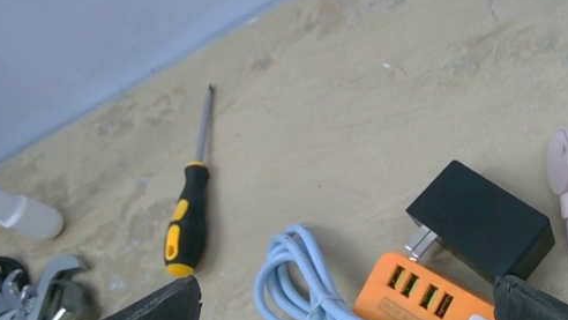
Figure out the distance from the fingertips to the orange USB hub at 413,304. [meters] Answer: About 0.125 m
